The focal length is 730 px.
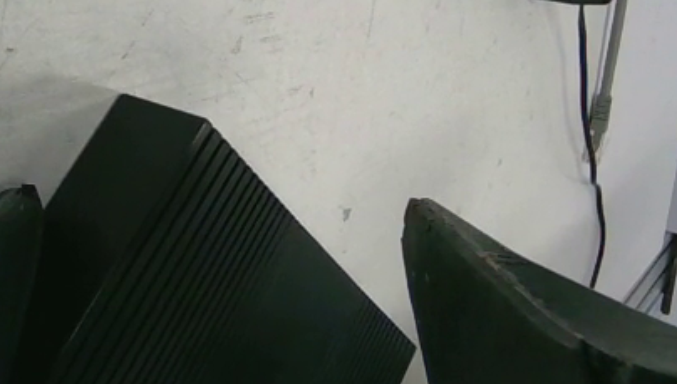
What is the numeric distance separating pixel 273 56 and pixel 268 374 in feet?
0.280

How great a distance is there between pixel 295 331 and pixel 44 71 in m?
0.092

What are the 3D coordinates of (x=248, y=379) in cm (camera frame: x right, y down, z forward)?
(-2.2, 4.5, 17.9)

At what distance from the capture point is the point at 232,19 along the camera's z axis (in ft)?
0.603

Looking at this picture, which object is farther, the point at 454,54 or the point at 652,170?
the point at 652,170

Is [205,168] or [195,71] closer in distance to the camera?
[205,168]

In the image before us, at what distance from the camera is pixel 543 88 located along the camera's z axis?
38.9cm

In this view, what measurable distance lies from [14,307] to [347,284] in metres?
0.098

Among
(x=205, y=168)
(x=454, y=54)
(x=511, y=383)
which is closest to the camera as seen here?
(x=511, y=383)

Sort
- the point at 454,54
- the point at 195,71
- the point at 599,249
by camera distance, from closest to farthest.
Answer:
1. the point at 195,71
2. the point at 454,54
3. the point at 599,249

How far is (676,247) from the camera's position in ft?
2.674

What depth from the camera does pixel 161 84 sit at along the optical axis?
16.9 centimetres

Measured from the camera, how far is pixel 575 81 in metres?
0.427

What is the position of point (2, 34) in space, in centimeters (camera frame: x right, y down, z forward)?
(-6.5, -3.0, 13.1)

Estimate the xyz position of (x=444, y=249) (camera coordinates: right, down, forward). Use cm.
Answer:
(1.7, 0.9, 12.3)

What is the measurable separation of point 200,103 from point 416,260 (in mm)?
73

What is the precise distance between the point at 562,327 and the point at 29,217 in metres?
0.101

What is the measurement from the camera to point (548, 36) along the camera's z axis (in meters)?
0.377

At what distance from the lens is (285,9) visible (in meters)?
0.200

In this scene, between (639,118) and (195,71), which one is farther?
(639,118)

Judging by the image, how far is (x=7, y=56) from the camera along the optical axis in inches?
5.25

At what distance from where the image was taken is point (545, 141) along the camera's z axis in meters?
0.407

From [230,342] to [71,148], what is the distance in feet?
0.189
